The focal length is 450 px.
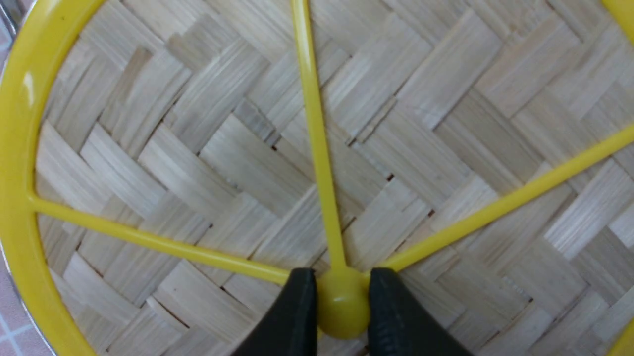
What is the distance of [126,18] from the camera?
0.392 feet

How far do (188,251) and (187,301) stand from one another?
1.6 centimetres

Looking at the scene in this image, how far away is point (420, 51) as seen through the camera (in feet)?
0.390

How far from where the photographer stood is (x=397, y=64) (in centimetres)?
12.1

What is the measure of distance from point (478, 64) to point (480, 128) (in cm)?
1.7

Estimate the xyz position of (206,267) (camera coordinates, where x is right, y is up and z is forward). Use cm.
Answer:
(-3.6, -2.5, 13.6)

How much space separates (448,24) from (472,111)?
23 mm

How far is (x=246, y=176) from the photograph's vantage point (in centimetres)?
13.1

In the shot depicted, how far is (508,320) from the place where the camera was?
134 mm

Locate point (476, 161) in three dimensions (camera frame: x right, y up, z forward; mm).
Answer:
(42, 7, 125)

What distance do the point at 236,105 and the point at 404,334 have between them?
3.00 inches

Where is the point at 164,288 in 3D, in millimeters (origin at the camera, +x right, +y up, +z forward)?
(-49, -31, 137)

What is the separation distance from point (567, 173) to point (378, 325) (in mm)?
71

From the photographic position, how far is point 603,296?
0.132 metres

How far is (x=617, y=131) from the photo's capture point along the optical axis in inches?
4.83

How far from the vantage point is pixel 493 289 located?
133 millimetres

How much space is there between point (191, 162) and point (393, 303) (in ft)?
0.229

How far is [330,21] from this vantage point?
0.119m
